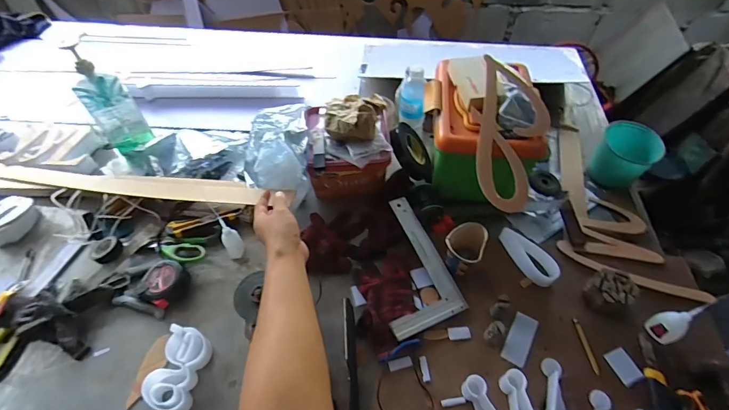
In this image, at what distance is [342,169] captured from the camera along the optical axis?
73.7 centimetres

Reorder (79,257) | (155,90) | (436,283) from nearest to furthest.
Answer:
(436,283) → (79,257) → (155,90)

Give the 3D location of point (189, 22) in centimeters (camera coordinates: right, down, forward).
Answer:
(-86.2, -90.0, 185.5)

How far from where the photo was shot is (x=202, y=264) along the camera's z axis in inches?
29.80

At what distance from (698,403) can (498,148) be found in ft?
1.670

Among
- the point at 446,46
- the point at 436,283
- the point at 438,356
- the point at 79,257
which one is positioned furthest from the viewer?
the point at 446,46

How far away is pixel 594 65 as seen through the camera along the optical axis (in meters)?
1.498

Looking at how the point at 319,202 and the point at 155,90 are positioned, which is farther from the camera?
the point at 155,90

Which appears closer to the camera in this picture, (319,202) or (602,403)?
(602,403)

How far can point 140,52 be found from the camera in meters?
1.183

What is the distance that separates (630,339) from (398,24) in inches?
65.15

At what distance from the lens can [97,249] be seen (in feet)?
2.450

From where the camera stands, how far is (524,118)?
693 millimetres

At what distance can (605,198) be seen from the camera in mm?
818

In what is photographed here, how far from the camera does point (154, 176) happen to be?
849 millimetres

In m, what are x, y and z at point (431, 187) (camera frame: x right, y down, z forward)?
(0.146, -0.037, 0.789)

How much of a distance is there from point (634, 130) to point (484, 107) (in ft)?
1.153

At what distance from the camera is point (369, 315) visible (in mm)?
641

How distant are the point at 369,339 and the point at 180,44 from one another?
115.4cm

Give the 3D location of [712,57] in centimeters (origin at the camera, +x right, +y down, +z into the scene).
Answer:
(119.4, -50.5, 123.7)

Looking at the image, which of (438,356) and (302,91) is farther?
(302,91)

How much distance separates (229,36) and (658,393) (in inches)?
59.38

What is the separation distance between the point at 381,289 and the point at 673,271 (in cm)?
56.7
